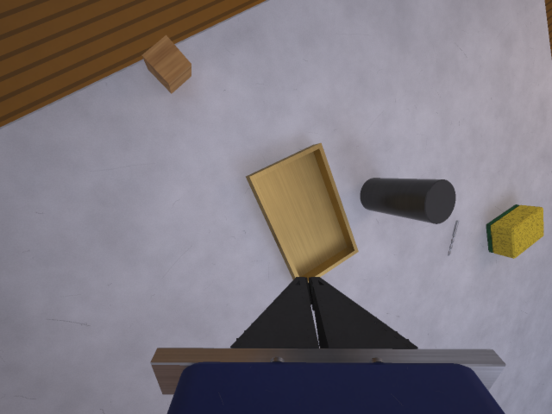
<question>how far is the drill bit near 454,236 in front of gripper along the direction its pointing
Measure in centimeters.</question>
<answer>21 centimeters from the fingertips.</answer>
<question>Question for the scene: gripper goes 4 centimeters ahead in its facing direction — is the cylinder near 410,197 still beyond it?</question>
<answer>Yes</answer>
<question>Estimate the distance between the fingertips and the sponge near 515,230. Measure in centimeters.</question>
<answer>It measures 43 centimeters.</answer>
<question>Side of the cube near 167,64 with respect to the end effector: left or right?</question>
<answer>Looks like left.</answer>
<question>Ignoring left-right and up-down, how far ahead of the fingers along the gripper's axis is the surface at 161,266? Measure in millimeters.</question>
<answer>Estimated 73 millimeters.</answer>
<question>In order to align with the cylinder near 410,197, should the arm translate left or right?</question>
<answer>I'm going with right.</answer>
